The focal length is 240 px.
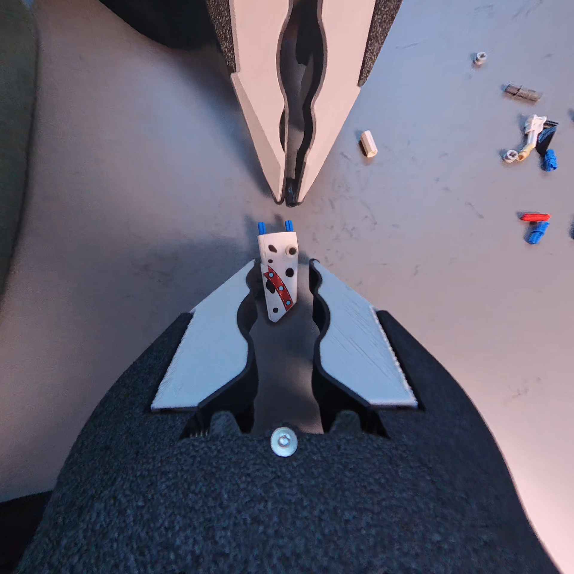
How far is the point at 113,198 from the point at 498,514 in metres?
0.23

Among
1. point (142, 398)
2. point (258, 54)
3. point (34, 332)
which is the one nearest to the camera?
point (142, 398)

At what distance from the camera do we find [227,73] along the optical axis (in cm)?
18.6

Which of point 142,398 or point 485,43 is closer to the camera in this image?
point 142,398

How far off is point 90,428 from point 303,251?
0.433 feet

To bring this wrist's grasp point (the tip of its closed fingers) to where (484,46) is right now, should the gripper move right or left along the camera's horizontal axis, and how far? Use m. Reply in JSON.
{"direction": "right", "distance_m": 0.153}

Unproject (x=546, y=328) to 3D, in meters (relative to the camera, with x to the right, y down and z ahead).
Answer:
(0.161, 0.026, 0.150)

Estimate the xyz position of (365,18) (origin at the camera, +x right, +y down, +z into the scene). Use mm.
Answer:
(35, -120, 108)

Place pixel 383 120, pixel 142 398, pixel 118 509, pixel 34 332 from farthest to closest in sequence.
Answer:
pixel 383 120 → pixel 34 332 → pixel 142 398 → pixel 118 509

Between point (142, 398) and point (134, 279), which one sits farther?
point (134, 279)

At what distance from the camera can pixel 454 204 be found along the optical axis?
0.17m

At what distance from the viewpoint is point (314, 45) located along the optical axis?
0.12 meters

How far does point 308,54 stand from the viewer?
0.445 ft

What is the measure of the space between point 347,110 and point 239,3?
6.3 centimetres

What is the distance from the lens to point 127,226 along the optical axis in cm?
16.6

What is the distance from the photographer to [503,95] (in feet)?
0.59

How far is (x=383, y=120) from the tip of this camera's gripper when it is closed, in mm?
132

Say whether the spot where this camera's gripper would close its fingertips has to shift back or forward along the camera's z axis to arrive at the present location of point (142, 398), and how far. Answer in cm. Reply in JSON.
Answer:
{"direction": "back", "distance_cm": 8.9}

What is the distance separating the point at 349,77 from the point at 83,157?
187 millimetres

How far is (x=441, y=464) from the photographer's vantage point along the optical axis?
0.169 feet

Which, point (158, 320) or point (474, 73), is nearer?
point (158, 320)

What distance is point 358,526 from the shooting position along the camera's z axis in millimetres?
41

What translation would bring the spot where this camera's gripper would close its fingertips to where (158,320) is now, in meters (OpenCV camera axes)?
(-0.082, 0.036, 0.002)

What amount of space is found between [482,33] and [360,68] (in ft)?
0.54

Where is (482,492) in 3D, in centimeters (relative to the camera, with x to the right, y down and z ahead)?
(3.9, 4.1, 4.8)

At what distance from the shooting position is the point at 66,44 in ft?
0.63

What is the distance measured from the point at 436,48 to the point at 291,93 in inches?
4.73
